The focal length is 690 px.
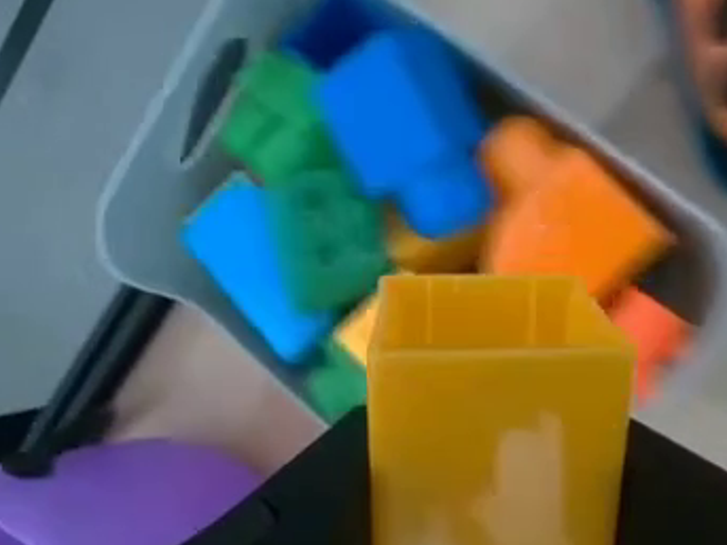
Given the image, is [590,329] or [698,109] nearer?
[590,329]

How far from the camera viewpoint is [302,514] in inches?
2.72

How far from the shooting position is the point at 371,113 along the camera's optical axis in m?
0.207

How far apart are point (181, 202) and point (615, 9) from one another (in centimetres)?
19.0

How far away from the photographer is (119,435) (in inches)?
14.67

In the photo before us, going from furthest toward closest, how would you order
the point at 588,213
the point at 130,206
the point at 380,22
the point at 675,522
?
the point at 130,206, the point at 380,22, the point at 588,213, the point at 675,522

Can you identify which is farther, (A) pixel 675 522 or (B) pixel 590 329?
(B) pixel 590 329

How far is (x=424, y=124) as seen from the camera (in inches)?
7.99

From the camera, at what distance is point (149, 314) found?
352 millimetres

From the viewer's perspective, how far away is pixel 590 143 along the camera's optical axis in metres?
0.198

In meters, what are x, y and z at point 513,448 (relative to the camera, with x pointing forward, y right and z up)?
(0.082, 0.018, -0.021)

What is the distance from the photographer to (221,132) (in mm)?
276

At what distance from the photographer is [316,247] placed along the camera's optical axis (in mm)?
236

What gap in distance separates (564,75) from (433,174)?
10.3 cm

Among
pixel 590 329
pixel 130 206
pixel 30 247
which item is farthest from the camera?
pixel 30 247

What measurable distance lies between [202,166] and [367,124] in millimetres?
106

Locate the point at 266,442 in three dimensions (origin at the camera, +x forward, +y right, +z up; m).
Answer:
(0.335, -0.047, -0.083)

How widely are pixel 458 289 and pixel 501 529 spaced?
38 mm

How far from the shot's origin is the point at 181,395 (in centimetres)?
35.5

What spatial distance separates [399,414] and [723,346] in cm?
20.9

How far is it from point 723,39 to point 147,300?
27.4 centimetres

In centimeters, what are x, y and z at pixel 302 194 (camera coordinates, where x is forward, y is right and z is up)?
(23.7, -2.1, 2.6)
